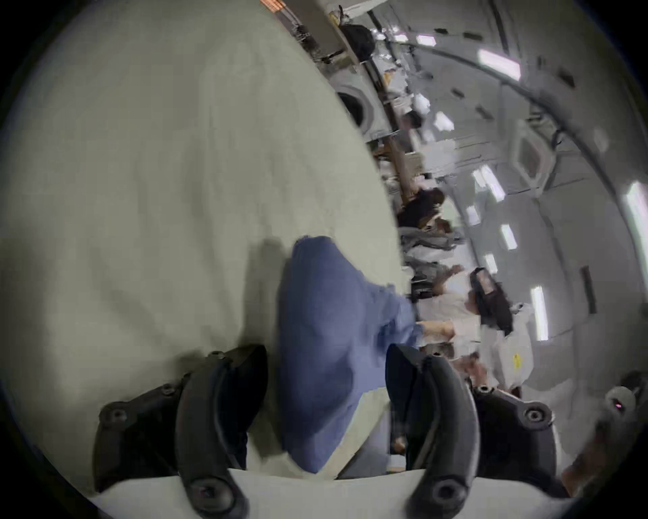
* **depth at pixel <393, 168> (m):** 1.4
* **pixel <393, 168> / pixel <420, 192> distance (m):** 0.4
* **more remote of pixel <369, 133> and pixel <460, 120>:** pixel <460, 120>
